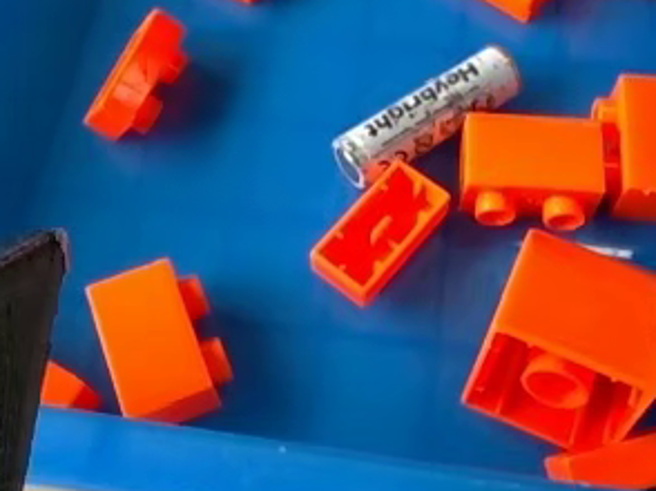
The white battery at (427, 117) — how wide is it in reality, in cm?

1.3 centimetres

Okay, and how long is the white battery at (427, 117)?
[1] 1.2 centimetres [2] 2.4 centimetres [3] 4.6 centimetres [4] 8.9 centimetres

3

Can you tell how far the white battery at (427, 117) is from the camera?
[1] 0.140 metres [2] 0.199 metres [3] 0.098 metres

2

